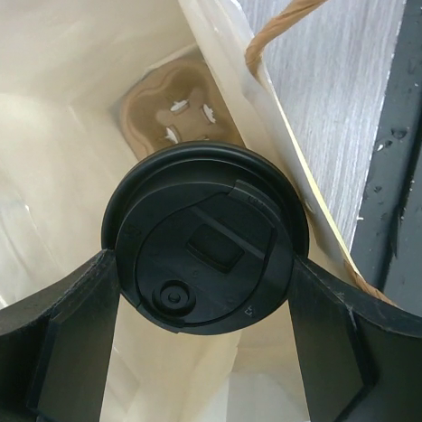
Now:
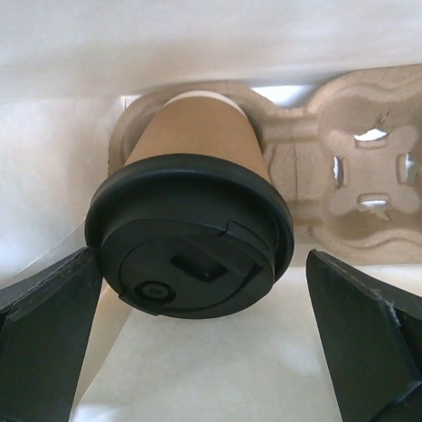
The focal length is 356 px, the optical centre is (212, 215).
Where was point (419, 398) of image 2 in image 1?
on the gripper
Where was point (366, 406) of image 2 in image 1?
on the gripper
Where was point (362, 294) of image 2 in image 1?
on the gripper
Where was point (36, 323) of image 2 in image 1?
on the gripper
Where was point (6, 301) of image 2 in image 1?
on the gripper
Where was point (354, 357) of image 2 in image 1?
on the gripper
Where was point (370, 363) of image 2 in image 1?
on the gripper
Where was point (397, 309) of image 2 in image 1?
on the gripper
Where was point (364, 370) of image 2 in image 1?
on the gripper
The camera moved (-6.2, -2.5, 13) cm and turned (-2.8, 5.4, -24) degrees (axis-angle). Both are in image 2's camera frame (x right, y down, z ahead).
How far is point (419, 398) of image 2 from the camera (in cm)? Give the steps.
Same point in image 1: it moves with the camera, so can't triangulate
Estimated depth ≈ 7.2 cm
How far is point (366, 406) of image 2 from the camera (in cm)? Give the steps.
Same point in image 1: it moves with the camera, so can't triangulate
Estimated depth ≈ 9.6 cm
